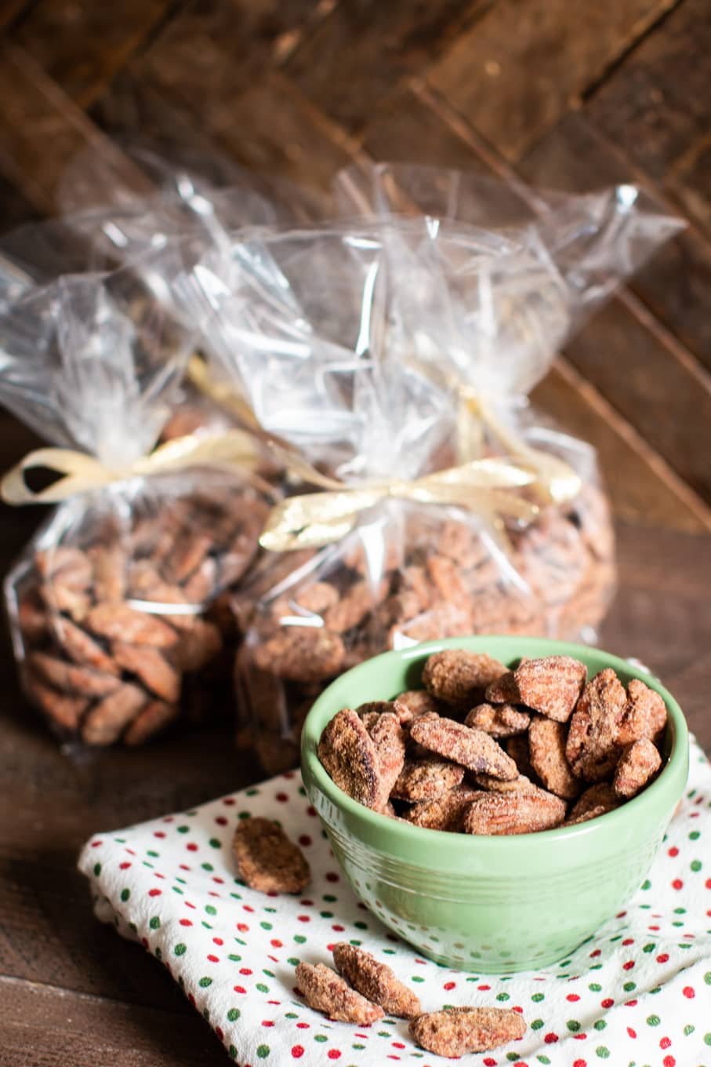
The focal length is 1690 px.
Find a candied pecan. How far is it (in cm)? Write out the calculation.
Pixel: (466, 1030)
Edge pixels: (411, 1034), (524, 1025)
Apparent size = sqrt((524 - 411)^2 + (1034 - 1025)^2) = 113 px
Actual size ≈ 3.2 cm
Distance from the camera = focal length * actual size / apparent size = 1690 * 3.2 / 113 = 47.9 cm
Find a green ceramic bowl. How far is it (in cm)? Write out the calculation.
Pixel: (491, 871)
Edge pixels: (308, 791), (644, 877)
Apparent size = sqrt((644 - 308)^2 + (877 - 791)^2) = 347 px
Actual size ≈ 9.8 cm
Distance from the camera = focal length * actual size / apparent size = 1690 * 9.8 / 347 = 47.7 cm
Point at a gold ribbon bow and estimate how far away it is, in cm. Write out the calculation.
Pixel: (364, 497)
Edge pixels: (267, 519), (534, 479)
Apparent size = sqrt((534 - 267)^2 + (519 - 479)^2) = 270 px
Actual size ≈ 10.0 cm
Distance from the camera = focal length * actual size / apparent size = 1690 * 10.0 / 270 = 62.6 cm
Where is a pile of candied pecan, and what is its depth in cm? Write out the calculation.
Pixel: (498, 744)
Edge pixels: (319, 758), (661, 735)
Apparent size = sqrt((661 - 319)^2 + (758 - 735)^2) = 343 px
Actual size ≈ 10.0 cm
Distance from the camera = focal length * actual size / apparent size = 1690 * 10.0 / 343 = 49.3 cm
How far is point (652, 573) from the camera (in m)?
0.793
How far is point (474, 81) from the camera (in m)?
0.797
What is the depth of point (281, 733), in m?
0.617
